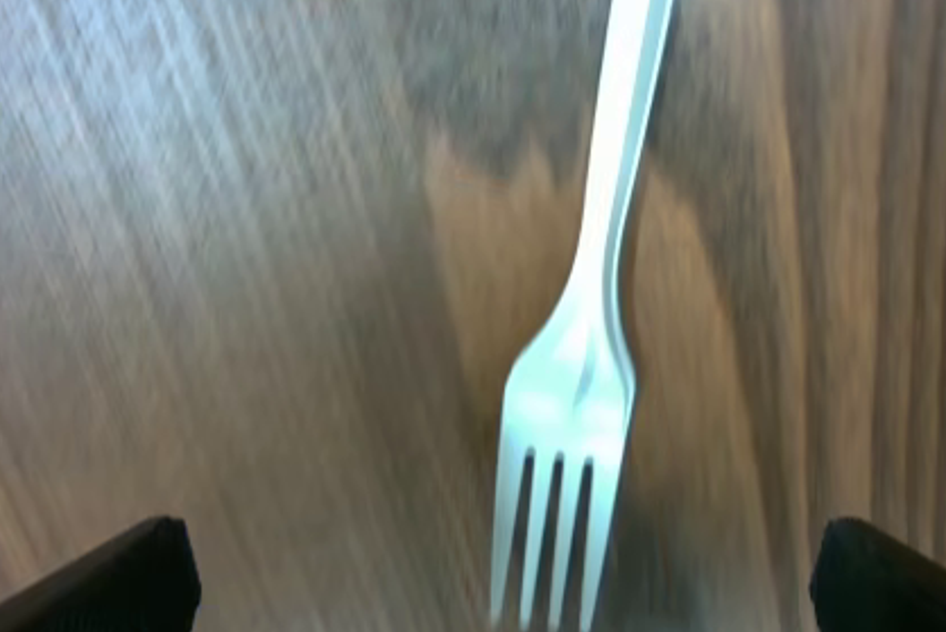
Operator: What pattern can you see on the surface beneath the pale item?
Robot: Streaky wood grain
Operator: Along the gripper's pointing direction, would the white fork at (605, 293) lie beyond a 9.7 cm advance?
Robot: No.
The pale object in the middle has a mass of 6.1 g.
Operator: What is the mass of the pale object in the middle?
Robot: Its mass is 6.1 g.
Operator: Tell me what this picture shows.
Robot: A pale, shiny fork lies on a brown wooden surface, with the dark tips of my gripper at the lower corners.
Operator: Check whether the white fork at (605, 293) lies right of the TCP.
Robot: Yes.
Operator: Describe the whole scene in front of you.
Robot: I'm looking down at a brown wooden surface with light and dark grain and a bluish-white sheen at the upper left. A single pale four-tined fork lies on it, tines pointing toward the bottom of the view and the handle running out of the top. My two dark gripper fingers show at the lower left and lower right.
